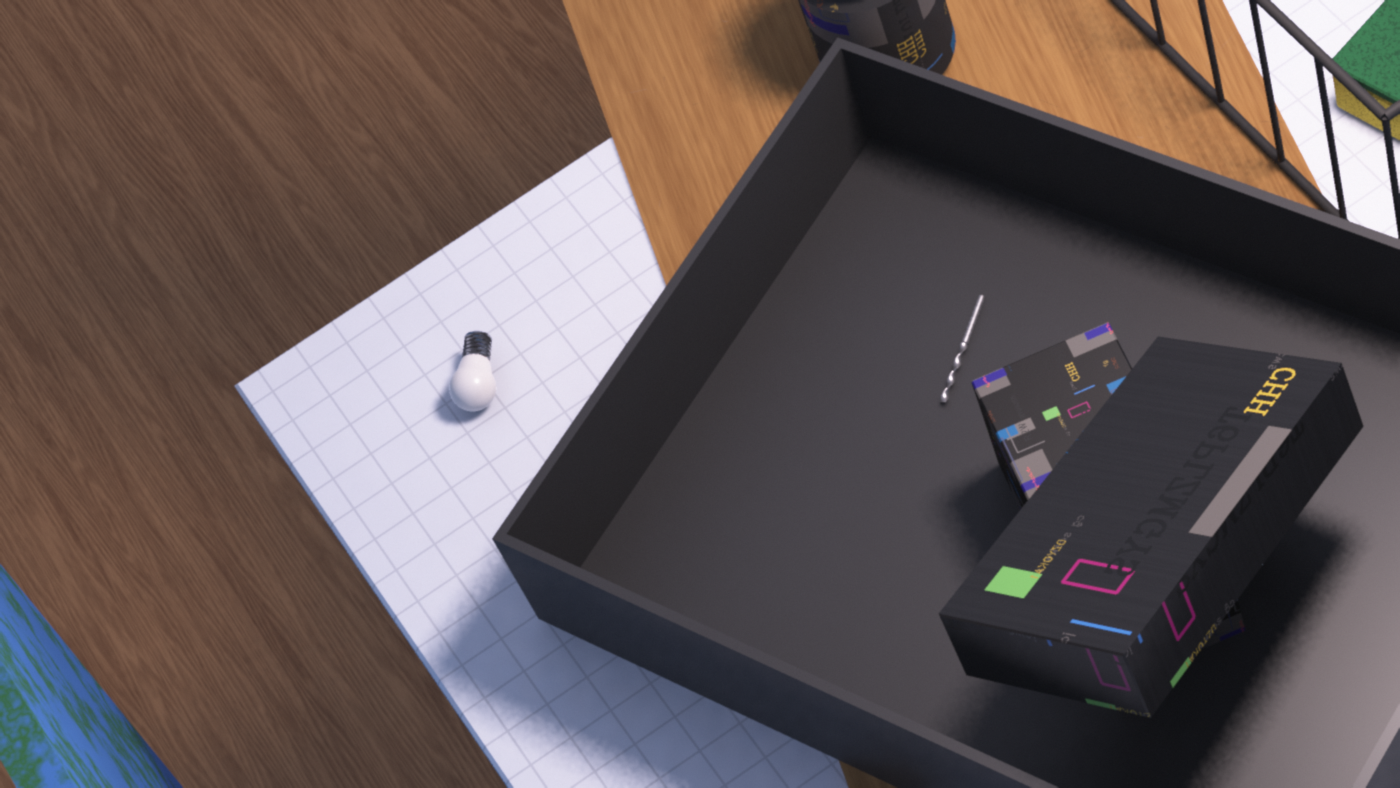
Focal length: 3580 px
The estimated depth of the bulb at (474,374) from the camera is 1.71 metres.
The distance between the lens and the spot at (1047,763) is 1.54 metres.
The camera sees the box at (1152,524) at a depth of 1.47 metres.
Along the camera's viewing axis, the spot at (838,368) is 1.68 metres out.
Comparing the spot at (789,645) and the spot at (77,498), the smaller distance from the camera belongs to the spot at (789,645).
The estimated depth of the spot at (451,197) from the camera is 2.68 metres.
The z-distance from the camera to the spot at (1122,567) is 1.45 metres.
